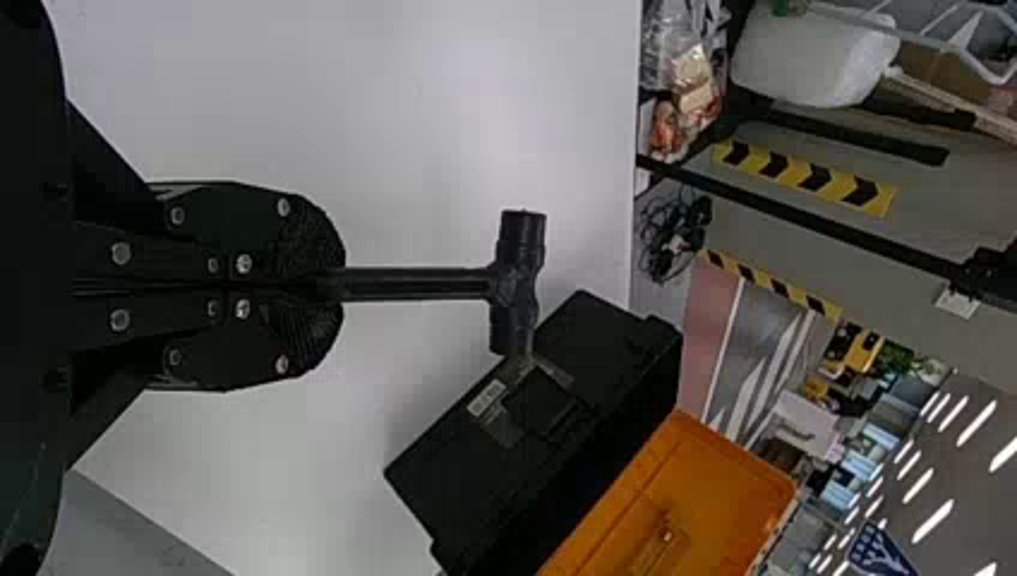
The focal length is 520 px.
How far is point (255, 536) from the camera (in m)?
0.471
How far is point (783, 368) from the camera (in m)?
7.055
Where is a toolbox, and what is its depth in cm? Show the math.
Location: (502, 476)
Edges: (433, 547), (668, 324)
Size in pixels = √((668 − 433)² + (547 − 324)²) = 324 px
Physical size ≈ 34.3 cm
Depth = focal length × physical size / size in pixels = 520 × 34.3 / 324 = 55.0 cm
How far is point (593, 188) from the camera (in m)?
0.606
